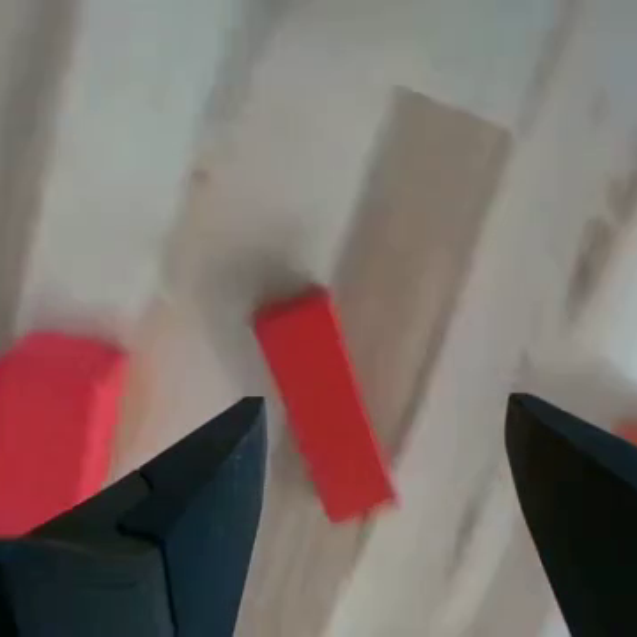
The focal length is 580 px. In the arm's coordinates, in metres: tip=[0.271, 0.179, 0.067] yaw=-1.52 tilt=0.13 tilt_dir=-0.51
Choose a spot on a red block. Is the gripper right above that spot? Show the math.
Red block: at (298, 324)
Where the gripper would land: (351, 318)
Error right in the picture ~ -0.017 m
Error up in the picture ~ 0.000 m
Picture right, in the arm's axes = (cos(yaw), sin(yaw)) = (cos(-1.52), sin(-1.52)) = (0.051, -0.999)
Picture up, in the arm's axes = (-sin(yaw), cos(yaw)) = (0.999, 0.051)
Move = error right * picture right + error up * picture up = -0.017 * (0.051, -0.999) + 0.000 * (0.999, 0.051) = (-0.001, 0.017) m
Target = tip + move = (0.271, 0.179) + (-0.001, 0.017) = (0.270, 0.196) m
Length of the move = sqrt((-0.001)**2 + 0.017**2) = 0.017 m
Lined up (within 0.02 m)? 0.017 < 0.02, so yes
